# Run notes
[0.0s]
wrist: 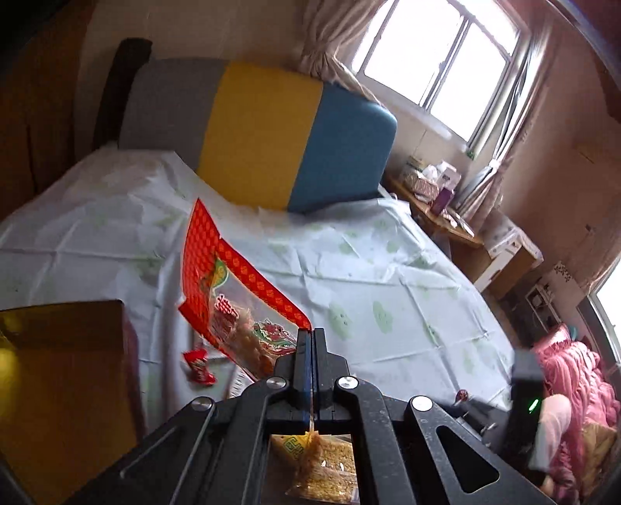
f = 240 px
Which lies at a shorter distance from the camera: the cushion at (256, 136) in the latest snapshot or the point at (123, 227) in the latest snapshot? The point at (123, 227) in the latest snapshot.
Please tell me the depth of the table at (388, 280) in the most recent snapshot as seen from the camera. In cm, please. Approximately 50.7 centimeters.
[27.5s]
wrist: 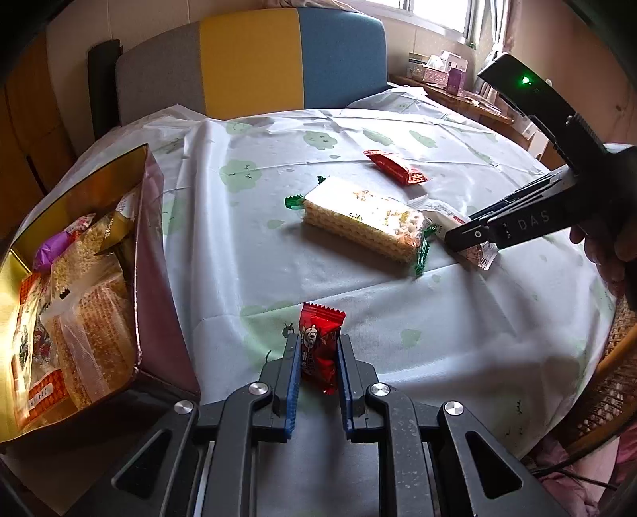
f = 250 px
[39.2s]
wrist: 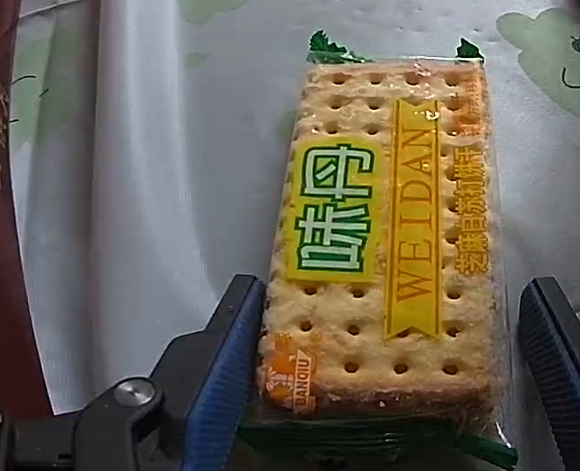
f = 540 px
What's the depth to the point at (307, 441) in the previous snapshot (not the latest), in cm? Approximately 9.8 centimeters.
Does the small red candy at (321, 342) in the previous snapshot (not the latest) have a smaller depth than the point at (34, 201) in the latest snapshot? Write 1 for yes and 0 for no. 1
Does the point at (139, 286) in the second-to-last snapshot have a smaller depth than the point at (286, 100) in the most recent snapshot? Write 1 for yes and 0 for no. 1
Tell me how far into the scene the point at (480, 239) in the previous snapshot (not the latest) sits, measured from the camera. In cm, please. Approximately 14.6 centimeters.
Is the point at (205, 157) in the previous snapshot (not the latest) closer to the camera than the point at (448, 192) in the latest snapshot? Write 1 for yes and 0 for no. 0
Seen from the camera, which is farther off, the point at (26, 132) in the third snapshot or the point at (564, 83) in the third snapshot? The point at (26, 132) in the third snapshot.
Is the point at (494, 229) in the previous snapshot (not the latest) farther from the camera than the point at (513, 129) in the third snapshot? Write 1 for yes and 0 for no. 0
